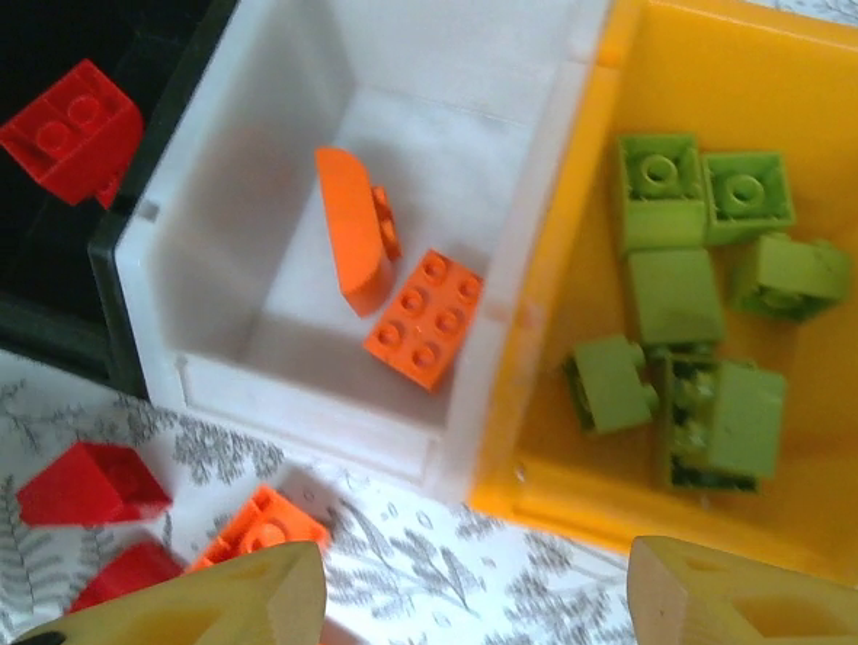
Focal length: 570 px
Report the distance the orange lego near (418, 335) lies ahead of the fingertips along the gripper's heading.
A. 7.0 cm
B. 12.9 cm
B
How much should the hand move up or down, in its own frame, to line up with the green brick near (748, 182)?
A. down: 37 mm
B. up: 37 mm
B
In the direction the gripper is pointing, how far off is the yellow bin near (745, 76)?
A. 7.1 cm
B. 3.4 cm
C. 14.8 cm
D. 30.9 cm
C
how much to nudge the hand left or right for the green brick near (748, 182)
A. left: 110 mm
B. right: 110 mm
B
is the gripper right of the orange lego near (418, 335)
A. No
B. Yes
B
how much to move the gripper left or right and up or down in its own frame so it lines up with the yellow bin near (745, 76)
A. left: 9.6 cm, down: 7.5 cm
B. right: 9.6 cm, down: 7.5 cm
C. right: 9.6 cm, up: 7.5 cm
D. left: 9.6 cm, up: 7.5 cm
C
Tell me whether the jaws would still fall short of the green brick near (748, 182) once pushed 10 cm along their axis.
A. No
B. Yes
B
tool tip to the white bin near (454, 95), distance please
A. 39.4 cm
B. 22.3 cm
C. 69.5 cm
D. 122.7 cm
B
